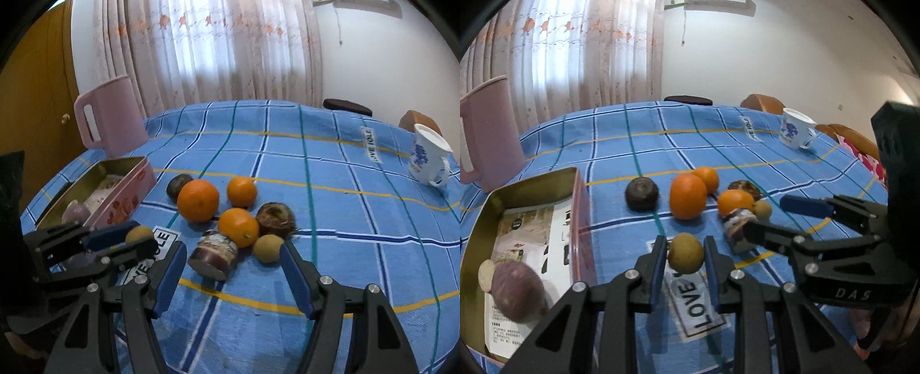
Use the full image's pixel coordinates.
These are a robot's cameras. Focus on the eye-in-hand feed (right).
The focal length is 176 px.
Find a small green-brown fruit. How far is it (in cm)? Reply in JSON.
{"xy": [686, 253], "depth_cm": 10.6}
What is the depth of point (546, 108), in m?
0.730
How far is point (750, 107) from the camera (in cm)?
146.3
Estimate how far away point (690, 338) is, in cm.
9.3
